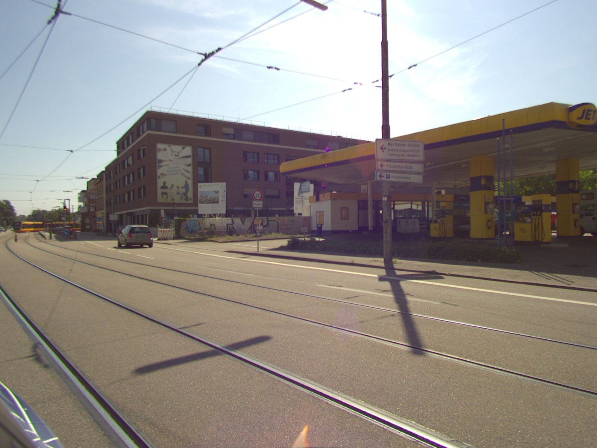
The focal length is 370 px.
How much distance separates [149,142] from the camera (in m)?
54.1

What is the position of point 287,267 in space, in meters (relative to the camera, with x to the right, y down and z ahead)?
(-0.40, 1.50, 13.20)

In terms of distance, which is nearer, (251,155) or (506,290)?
(506,290)

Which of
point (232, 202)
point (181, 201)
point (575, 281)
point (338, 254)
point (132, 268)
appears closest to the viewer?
point (575, 281)

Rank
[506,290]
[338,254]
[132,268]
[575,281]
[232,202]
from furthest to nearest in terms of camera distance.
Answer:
[232,202], [338,254], [132,268], [575,281], [506,290]

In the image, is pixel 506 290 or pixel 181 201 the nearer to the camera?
pixel 506 290

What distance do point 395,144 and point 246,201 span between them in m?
49.2

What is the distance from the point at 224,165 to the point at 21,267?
4576 centimetres

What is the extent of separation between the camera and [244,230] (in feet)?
124

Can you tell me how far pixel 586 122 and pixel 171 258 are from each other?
18.0m

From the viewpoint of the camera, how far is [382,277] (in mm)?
10363

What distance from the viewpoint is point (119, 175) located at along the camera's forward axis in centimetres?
7188

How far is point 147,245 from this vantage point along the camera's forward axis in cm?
2636

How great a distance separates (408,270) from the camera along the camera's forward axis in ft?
38.7

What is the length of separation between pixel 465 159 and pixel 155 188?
1769 inches

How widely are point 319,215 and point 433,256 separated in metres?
20.3

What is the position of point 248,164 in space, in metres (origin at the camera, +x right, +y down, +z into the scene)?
(-8.11, -9.57, 61.46)

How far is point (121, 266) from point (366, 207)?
74.1 feet

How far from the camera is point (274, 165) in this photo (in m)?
63.8

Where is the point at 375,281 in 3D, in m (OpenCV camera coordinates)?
(1.99, 1.43, 9.53)

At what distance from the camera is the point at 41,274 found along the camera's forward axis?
12.2m

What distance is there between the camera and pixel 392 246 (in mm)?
16611
